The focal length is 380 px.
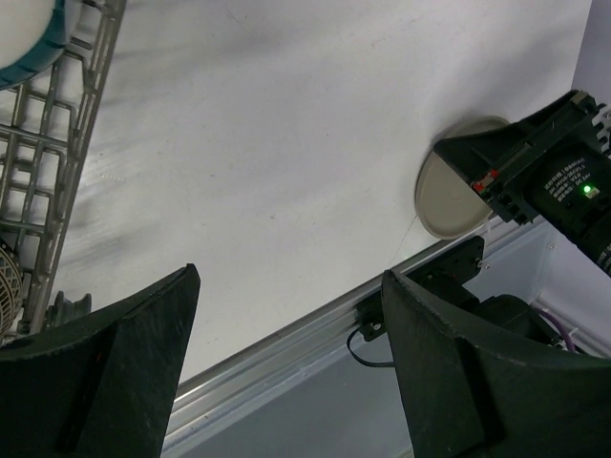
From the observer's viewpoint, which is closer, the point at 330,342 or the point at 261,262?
the point at 261,262

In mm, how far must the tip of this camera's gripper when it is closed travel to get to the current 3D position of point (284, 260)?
211

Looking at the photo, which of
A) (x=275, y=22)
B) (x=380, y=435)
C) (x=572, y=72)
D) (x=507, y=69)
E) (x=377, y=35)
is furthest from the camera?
(x=380, y=435)

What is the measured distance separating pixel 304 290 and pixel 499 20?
320 millimetres

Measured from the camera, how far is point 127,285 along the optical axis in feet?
0.968

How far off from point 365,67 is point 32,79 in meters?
0.227

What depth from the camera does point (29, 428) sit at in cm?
6.2

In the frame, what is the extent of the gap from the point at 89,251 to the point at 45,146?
0.261 ft

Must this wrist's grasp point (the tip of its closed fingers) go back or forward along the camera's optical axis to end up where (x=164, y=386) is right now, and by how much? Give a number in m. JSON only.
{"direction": "back", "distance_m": 0.034}

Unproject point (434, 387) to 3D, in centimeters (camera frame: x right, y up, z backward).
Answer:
(3.2, -3.8, -9.0)

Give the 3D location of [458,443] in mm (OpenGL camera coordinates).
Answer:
(32, -44, -76)

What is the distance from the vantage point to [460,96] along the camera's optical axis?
36.6 centimetres

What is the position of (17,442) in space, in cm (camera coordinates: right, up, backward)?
(-4.7, -3.5, -6.1)

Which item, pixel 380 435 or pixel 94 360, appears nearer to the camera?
pixel 94 360

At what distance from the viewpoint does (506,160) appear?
0.283 m

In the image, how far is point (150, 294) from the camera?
4.37 inches

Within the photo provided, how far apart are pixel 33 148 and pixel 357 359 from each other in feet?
1.378

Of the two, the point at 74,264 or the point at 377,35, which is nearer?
the point at 74,264

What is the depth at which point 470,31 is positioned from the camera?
33.4cm

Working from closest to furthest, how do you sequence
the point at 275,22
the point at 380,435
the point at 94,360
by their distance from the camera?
1. the point at 94,360
2. the point at 275,22
3. the point at 380,435

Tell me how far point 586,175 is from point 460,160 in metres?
0.103

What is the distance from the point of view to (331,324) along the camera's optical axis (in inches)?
17.37

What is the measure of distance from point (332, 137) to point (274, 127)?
5.6cm

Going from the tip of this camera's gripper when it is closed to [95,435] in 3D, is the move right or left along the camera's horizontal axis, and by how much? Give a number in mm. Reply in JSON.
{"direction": "left", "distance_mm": 38}

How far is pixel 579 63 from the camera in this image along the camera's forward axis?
1.503ft

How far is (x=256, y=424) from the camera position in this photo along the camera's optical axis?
1.524 feet

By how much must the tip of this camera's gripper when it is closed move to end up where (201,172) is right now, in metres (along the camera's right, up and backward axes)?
(-0.070, 0.062, -0.129)
